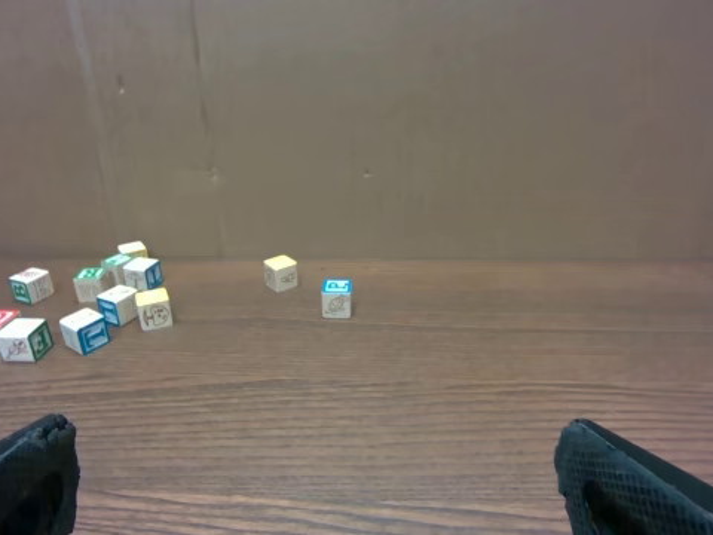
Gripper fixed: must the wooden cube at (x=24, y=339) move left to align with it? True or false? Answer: false
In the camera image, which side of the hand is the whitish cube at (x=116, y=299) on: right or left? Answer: left
